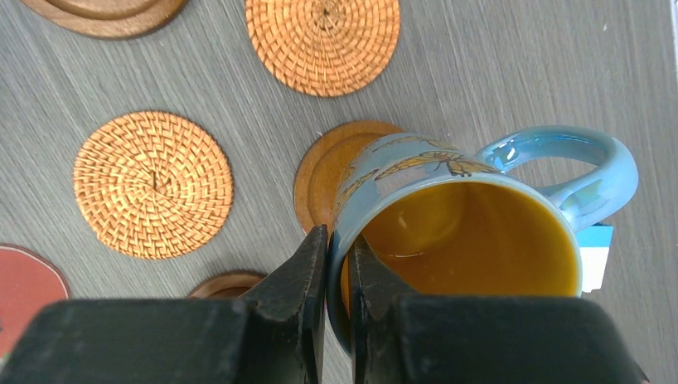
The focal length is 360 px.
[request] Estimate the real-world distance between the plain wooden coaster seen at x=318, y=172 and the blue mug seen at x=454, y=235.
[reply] 0.111 meters
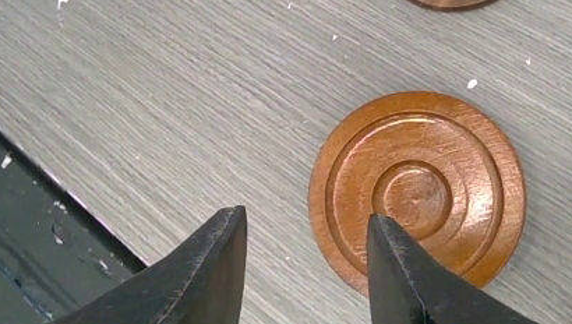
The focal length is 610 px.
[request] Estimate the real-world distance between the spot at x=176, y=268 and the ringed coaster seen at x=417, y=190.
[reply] 0.219 meters
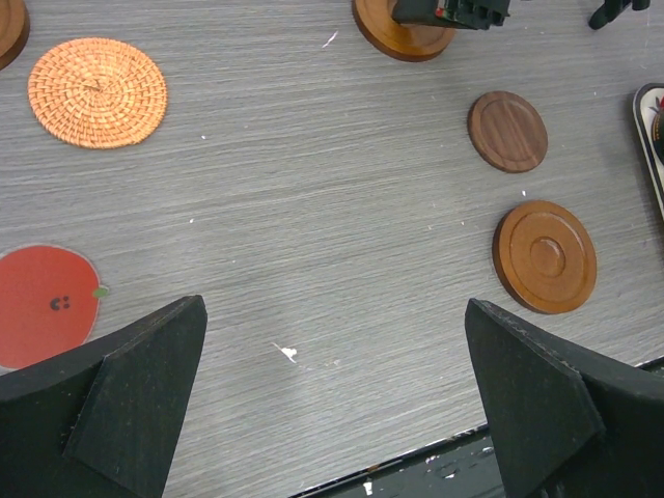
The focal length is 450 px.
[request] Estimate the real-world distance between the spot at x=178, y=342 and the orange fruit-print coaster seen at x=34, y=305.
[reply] 0.247 meters
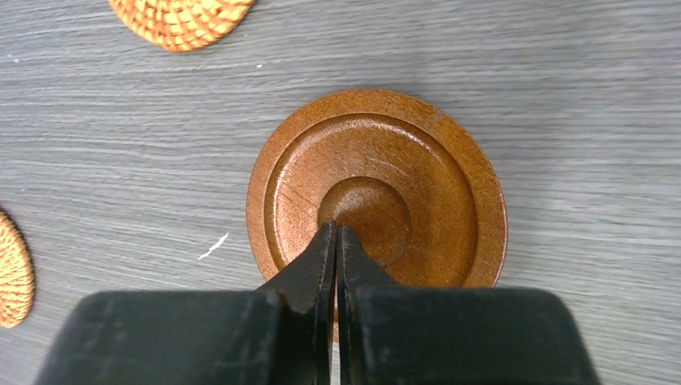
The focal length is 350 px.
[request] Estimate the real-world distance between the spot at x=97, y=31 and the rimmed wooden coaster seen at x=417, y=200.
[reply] 0.193 meters
